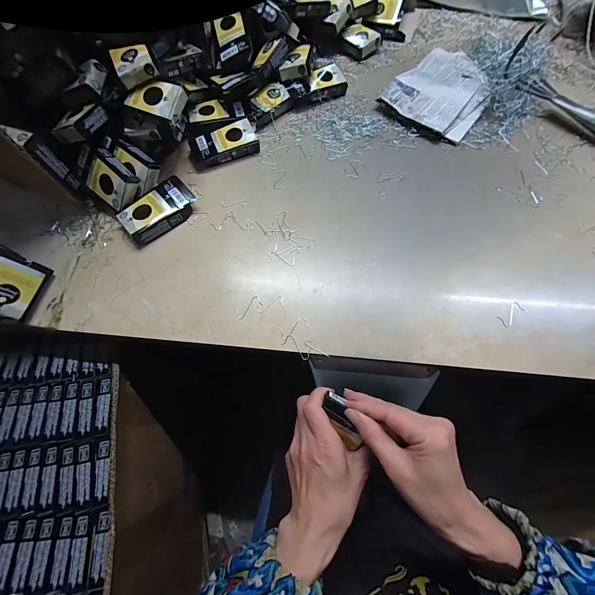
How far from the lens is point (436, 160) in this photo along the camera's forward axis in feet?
1.421

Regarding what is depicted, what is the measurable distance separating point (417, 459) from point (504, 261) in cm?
27.5

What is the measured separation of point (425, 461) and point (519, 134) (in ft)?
1.633

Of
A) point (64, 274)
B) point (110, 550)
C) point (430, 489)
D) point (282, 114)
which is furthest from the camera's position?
point (282, 114)

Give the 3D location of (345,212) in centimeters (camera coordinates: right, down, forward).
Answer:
(6.7, -11.7, 39.7)

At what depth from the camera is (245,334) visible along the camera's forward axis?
1.116 feet

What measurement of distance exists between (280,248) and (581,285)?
0.374 meters

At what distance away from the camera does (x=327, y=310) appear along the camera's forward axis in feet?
1.143

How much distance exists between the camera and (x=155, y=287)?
36.9 cm

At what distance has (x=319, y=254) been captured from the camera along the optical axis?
0.377 meters

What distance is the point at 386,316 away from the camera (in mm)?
342

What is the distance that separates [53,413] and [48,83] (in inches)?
16.36

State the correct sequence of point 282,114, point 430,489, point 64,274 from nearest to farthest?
point 430,489 → point 64,274 → point 282,114

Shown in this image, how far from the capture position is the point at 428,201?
40.5 cm

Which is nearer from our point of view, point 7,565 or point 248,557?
point 248,557

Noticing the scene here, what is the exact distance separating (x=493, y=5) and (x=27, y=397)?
1016mm

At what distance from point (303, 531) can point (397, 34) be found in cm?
77.2

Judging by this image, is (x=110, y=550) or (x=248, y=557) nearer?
(x=248, y=557)

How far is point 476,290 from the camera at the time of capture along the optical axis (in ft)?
1.149

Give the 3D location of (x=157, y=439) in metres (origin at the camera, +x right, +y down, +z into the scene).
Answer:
(-0.226, 0.230, 0.464)

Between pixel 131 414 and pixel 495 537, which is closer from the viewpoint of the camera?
pixel 495 537

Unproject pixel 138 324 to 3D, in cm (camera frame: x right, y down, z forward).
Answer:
(-19.2, 3.3, 34.6)

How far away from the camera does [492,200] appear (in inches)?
15.73
